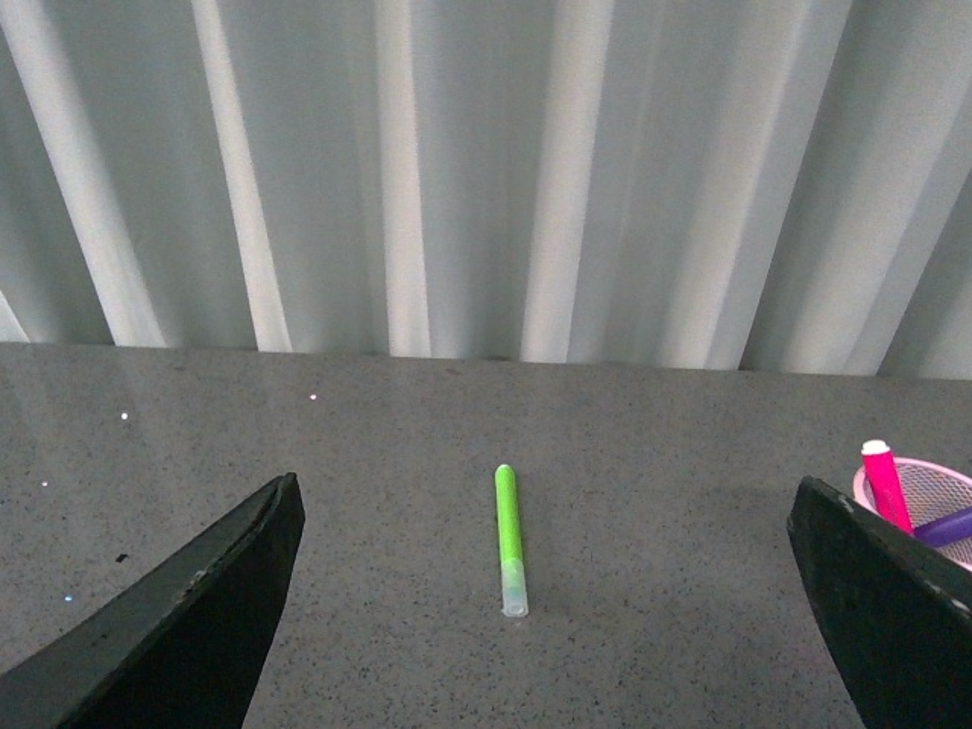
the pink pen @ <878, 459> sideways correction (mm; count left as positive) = -236
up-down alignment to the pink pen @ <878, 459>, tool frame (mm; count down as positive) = 164
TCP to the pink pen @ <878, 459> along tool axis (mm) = 220
